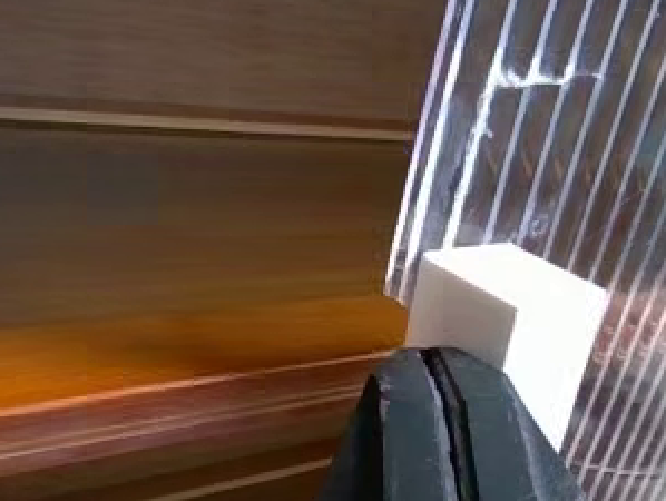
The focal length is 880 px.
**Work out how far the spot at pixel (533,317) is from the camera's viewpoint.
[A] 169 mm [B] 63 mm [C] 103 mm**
C

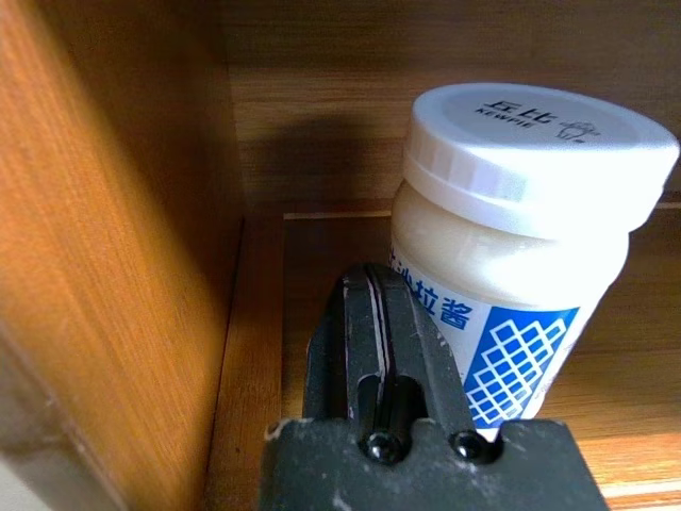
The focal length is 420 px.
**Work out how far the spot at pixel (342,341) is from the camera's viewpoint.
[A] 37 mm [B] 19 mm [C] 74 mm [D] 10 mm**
C

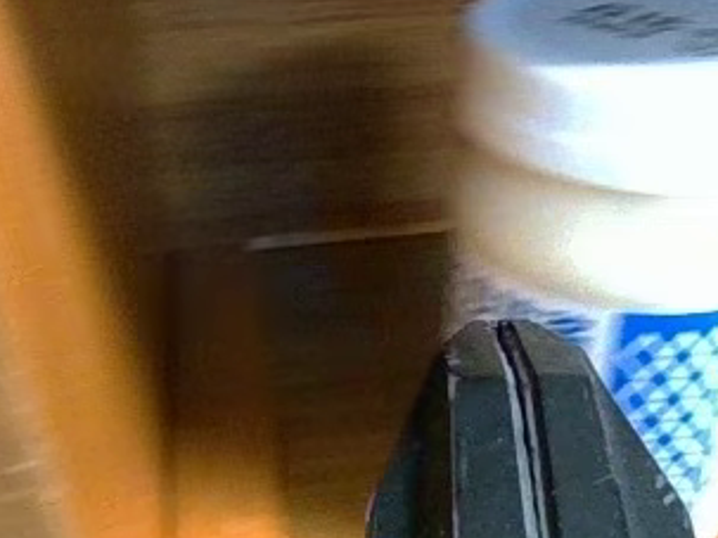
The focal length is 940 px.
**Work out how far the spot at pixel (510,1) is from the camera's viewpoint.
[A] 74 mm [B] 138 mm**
B

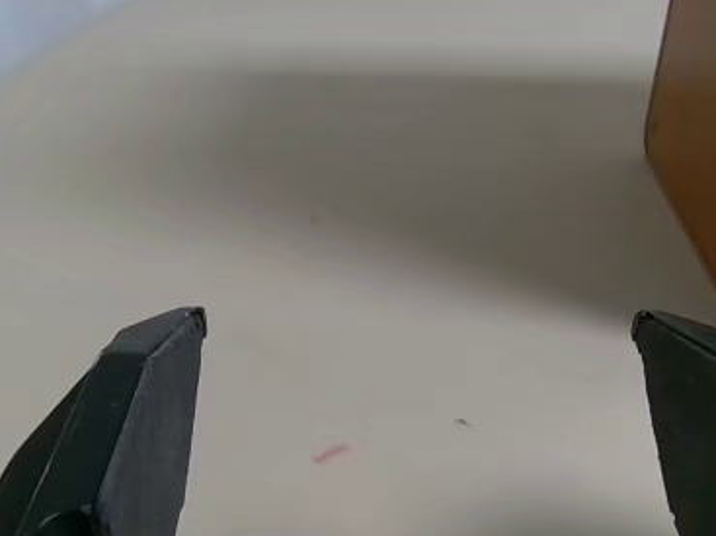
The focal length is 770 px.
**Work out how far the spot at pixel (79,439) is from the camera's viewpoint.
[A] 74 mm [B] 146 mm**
A

